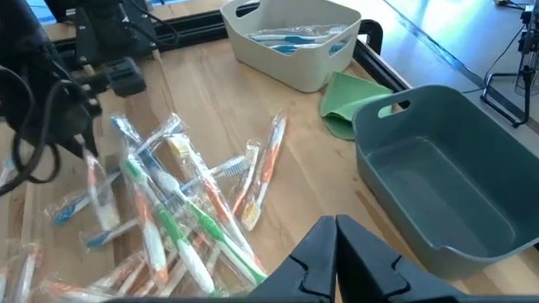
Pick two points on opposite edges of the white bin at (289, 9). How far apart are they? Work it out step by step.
Actual size ≈ 21.7 cm
Edges: (221, 12), (350, 58)
Size in pixels = √((350 - 221)² + (58 - 12)²) = 137 px
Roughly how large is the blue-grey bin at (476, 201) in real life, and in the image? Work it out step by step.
Actual size ≈ 20.7 cm
Edges: (403, 92), (515, 253)
Size in pixels = √((515 - 403)² + (253 - 92)²) = 196 px
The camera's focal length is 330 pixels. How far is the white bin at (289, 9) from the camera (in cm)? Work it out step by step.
Depth = focal length · actual size / size in pixels = 330 · 21.7 / 137 = 52.3 cm
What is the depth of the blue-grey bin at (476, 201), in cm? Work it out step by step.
Depth = focal length · actual size / size in pixels = 330 · 20.7 / 196 = 34.9 cm
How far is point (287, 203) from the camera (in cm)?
37.1
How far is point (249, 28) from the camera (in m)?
0.55
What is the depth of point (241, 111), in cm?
47.0
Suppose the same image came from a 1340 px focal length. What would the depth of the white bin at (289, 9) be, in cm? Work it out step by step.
Depth = focal length · actual size / size in pixels = 1340 · 21.7 / 137 = 212.2 cm
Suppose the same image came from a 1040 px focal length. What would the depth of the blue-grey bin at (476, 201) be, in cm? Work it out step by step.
Depth = focal length · actual size / size in pixels = 1040 · 20.7 / 196 = 109.8 cm
